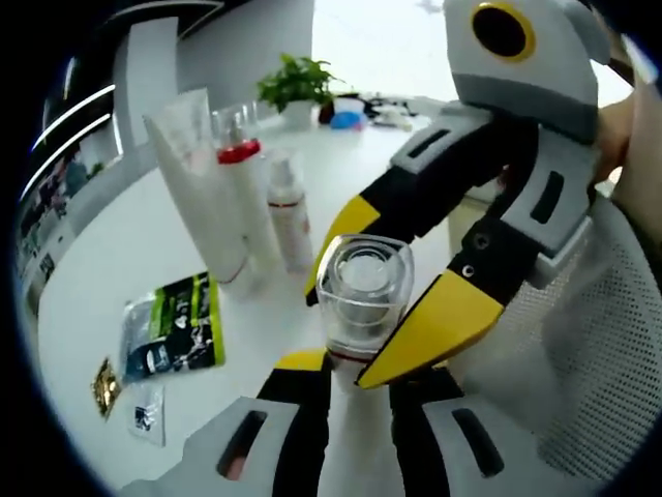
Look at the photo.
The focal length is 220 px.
Suppose a calibration error shifted a marker from the small spray bottle at (290, 218) to the green sachet at (177, 327). In which direction is the shift, right or left? -> left
Viewed from the camera, which direction does the small spray bottle at (290, 218) move if it trades places with the green sachet at (177, 327): right or left? -> left
